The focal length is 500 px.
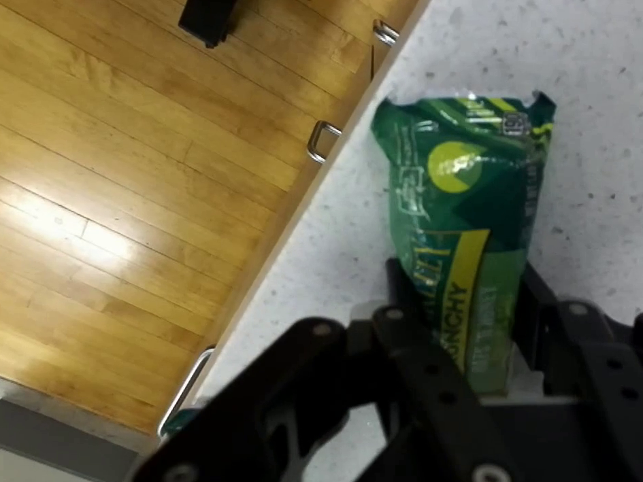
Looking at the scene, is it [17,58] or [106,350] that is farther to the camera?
[106,350]

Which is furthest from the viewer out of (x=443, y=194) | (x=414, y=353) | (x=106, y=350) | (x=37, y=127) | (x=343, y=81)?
(x=106, y=350)

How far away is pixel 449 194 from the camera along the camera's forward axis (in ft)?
0.411

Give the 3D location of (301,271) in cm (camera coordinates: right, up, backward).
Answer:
(-0.7, -1.1, -17.3)

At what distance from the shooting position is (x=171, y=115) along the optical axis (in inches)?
40.96

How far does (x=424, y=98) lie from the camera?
141mm

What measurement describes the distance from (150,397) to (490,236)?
4.730 feet

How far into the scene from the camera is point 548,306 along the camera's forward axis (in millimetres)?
126

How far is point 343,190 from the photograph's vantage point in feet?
0.517

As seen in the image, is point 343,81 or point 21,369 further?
point 21,369

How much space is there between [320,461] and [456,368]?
14.5 centimetres

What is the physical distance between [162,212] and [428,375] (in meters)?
1.120

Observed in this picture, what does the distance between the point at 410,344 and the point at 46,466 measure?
1.589 metres

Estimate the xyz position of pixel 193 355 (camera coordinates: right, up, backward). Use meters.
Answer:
(-0.329, -0.299, -1.331)

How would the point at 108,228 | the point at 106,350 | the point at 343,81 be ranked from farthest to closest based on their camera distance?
1. the point at 106,350
2. the point at 108,228
3. the point at 343,81

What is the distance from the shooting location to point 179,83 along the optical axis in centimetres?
100.9

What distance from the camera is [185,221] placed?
3.781ft

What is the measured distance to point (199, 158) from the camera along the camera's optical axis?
1080 mm

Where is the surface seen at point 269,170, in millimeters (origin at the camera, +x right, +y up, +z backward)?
(-111, 151, -1079)

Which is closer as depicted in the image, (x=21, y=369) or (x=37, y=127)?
(x=37, y=127)

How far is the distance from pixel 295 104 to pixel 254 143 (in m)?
0.122

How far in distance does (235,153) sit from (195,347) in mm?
542

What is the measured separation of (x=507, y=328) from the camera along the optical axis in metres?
0.143
